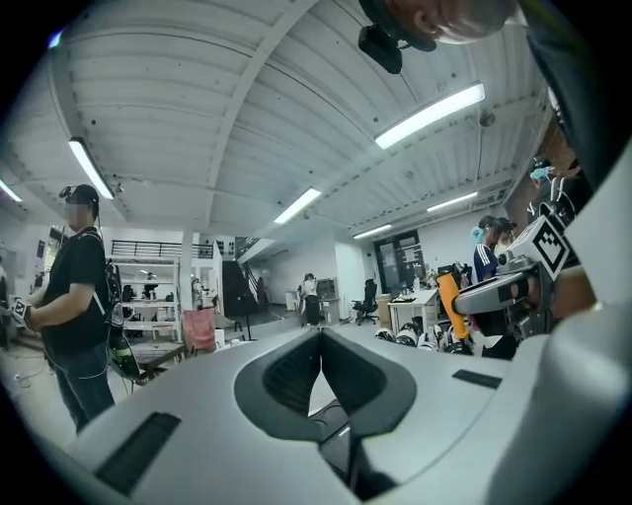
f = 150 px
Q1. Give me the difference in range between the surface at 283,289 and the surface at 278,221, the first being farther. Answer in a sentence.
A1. It's 9 feet farther away.

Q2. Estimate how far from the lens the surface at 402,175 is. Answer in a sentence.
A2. It's about 8 feet away.

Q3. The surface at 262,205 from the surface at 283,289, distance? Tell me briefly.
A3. Just about 12 feet.

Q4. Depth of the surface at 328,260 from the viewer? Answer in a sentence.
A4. It's roughly 15 feet from the lens.

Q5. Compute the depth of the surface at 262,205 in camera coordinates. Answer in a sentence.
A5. It's 10 feet away.

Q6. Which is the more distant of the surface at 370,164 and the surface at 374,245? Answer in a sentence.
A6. The surface at 374,245 is the farther one.

